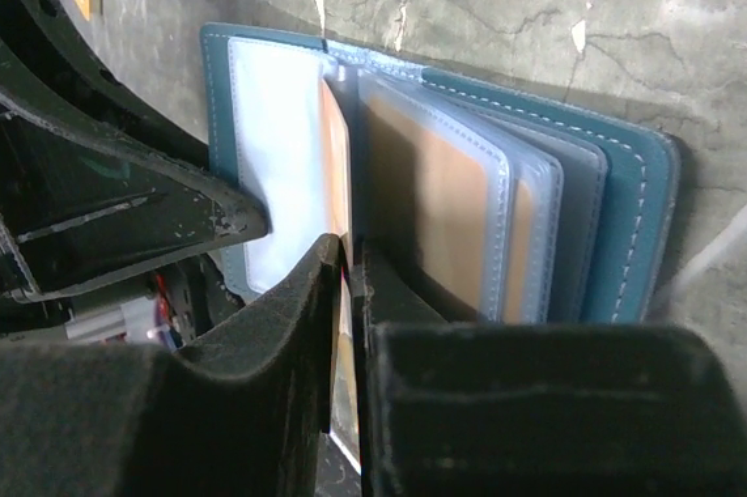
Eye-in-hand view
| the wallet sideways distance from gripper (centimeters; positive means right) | +2.8 |
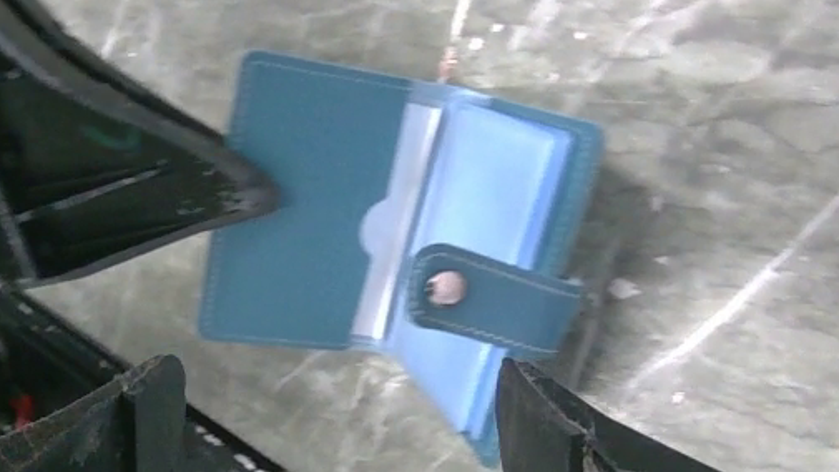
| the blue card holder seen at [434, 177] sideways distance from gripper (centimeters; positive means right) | +2.8 |
